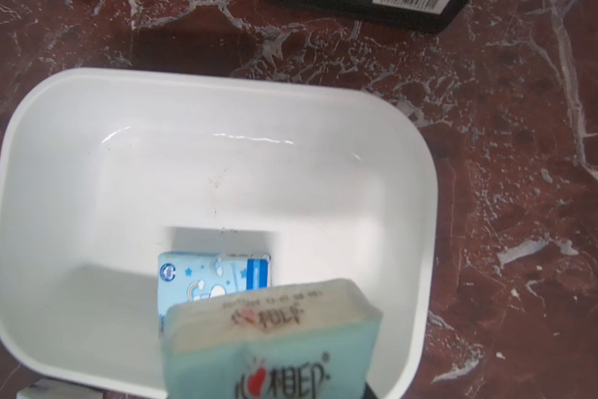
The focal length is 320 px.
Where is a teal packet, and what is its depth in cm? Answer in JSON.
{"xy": [266, 355], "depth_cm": 6.5}
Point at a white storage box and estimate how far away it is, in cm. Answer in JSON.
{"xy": [148, 163], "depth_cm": 24.3}
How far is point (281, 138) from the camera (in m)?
0.231
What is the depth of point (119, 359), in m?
0.196
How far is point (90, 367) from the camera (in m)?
0.185
